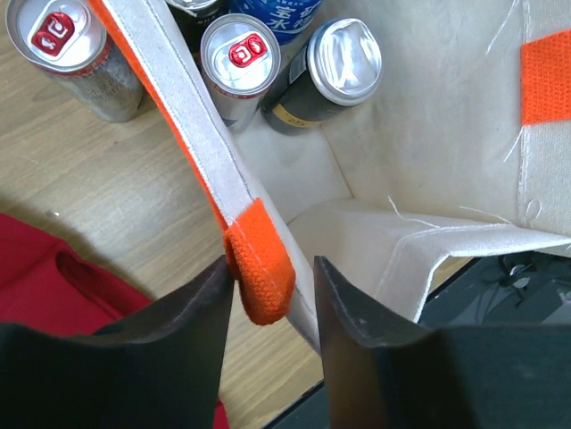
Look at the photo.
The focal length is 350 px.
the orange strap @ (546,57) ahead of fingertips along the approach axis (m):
0.079
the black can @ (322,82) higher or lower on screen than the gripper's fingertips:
higher
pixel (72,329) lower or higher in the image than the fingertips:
lower
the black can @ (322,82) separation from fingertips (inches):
5.2
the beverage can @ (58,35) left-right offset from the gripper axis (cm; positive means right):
-12.5
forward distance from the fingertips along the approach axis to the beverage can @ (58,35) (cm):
12.6
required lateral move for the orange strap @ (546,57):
right
